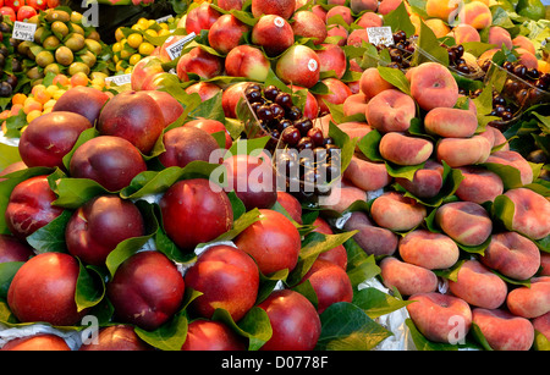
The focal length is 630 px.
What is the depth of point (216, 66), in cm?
92.0
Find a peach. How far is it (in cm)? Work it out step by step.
Pixel: (440, 316)
Edges: (407, 304), (469, 327)
Size in pixels = sqrt((469 - 407)^2 + (327 - 304)^2) = 66 px
Physical size ≈ 7.1 cm
Distance = focal length * physical size / size in pixels = 630 * 7.1 / 66 = 67.8 cm
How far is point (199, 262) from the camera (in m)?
0.54
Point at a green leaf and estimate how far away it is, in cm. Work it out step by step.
Pixel: (348, 329)
Edges: (322, 325), (391, 335)
Size in pixels = sqrt((391 - 322)^2 + (335 - 325)^2) = 70 px
Physical size ≈ 6.4 cm
Distance = focal length * physical size / size in pixels = 630 * 6.4 / 70 = 57.6 cm
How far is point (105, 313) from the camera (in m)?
0.52
